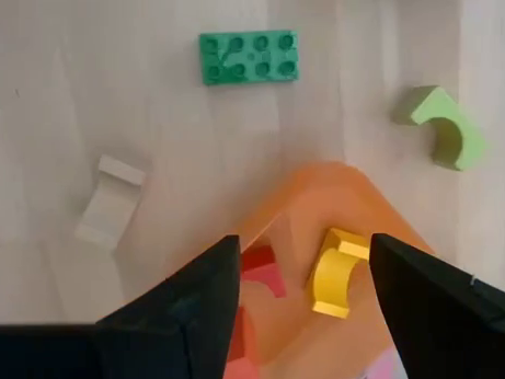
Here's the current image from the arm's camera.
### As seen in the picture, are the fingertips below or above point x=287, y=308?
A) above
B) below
A

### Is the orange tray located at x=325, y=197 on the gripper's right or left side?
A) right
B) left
A

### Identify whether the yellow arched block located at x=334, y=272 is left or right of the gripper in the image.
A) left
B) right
B

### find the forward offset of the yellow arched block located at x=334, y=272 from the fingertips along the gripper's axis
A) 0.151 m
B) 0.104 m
A

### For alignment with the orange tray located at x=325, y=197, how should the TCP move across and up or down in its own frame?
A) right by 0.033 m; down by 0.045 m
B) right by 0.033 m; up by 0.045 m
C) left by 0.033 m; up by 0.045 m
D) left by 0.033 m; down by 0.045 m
A

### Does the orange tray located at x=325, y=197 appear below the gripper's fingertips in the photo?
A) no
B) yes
A

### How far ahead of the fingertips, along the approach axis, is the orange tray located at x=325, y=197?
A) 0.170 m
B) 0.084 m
A

